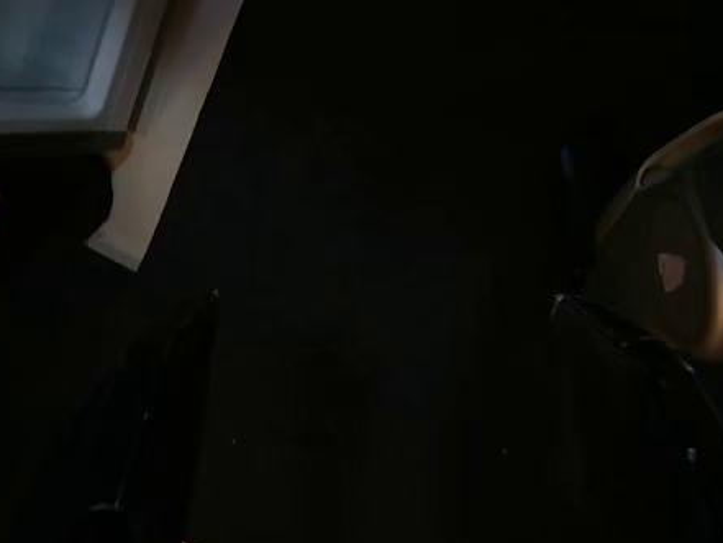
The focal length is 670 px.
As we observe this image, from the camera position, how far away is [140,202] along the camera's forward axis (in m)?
0.715

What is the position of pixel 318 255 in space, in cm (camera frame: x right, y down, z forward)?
(-4.4, -1.7, 67.7)

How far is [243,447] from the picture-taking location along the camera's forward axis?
75.4 cm

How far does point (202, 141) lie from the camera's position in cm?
67.8

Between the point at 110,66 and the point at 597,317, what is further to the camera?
the point at 110,66

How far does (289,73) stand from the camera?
25.19 inches

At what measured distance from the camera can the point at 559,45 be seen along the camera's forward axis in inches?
22.96

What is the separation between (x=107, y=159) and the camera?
71.0 cm

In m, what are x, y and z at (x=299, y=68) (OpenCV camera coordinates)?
(-0.060, -0.196, 0.636)

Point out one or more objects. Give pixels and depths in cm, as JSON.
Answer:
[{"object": "dark mat", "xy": [391, 171], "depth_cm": 64.1}]

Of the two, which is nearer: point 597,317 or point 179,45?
point 597,317

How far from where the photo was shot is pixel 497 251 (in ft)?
2.082

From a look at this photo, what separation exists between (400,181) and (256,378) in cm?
26.7

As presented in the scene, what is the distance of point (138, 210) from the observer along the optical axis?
28.25 inches

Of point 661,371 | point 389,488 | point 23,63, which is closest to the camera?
point 661,371

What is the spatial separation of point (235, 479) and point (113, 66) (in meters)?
0.465

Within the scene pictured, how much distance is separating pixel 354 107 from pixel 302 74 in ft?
0.200

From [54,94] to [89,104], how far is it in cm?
3.4
